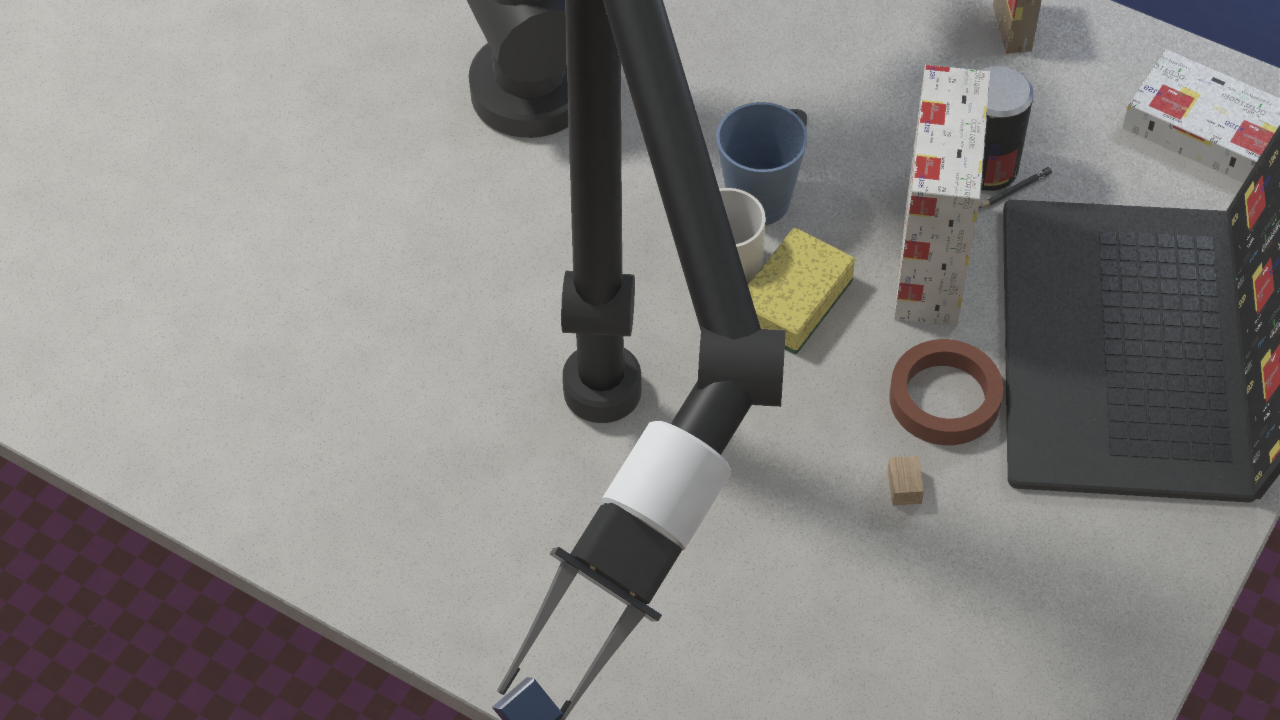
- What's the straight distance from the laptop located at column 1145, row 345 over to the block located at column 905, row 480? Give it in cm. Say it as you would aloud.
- Twenty-nine centimetres.
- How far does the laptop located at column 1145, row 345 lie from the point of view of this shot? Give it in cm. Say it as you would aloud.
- Two hundred fifteen centimetres.
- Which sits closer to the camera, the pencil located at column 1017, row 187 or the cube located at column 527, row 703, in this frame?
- The cube.
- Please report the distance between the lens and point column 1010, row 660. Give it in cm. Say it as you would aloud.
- One hundred ninety-eight centimetres.
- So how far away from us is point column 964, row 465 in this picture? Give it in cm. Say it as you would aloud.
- Two hundred nine centimetres.
